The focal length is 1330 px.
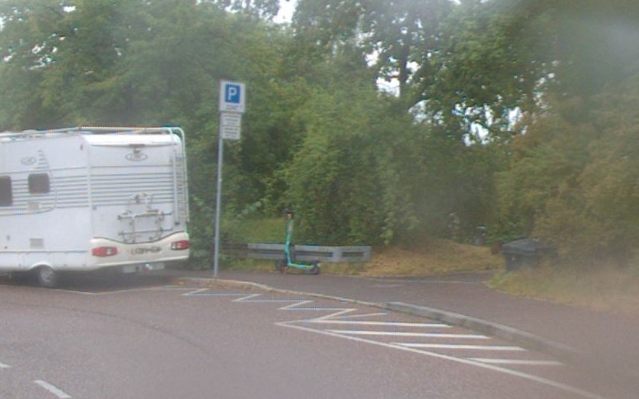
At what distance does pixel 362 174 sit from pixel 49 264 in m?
6.44

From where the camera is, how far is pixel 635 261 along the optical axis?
2089 cm

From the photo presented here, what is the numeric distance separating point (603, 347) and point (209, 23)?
1948cm

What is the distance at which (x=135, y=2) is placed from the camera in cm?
3250

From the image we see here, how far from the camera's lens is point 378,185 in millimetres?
28154

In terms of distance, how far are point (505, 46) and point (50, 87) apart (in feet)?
39.1

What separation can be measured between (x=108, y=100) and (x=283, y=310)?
513 inches

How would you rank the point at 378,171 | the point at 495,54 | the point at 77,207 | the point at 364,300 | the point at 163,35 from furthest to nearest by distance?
the point at 163,35 > the point at 378,171 > the point at 77,207 > the point at 495,54 > the point at 364,300

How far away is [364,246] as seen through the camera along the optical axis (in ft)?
88.2

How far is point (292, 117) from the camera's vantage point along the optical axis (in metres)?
31.9

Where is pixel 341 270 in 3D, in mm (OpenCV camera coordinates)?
(449, 1352, 26721)

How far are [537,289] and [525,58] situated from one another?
5683mm

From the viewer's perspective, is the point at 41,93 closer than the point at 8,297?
No

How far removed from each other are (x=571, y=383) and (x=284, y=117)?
67.2 feet

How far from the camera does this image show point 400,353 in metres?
14.7

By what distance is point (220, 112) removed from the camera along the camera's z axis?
26.4 m

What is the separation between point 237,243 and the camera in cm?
2898

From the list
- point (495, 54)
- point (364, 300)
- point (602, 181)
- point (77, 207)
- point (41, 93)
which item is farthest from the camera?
point (41, 93)

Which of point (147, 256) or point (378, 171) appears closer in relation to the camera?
point (147, 256)

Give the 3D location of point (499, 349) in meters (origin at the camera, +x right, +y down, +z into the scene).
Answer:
(1.97, 1.59, 14.58)

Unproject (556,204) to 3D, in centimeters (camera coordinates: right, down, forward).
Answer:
(355, 8, 1977)

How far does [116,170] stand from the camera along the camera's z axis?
1033 inches

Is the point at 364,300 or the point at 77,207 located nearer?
the point at 364,300
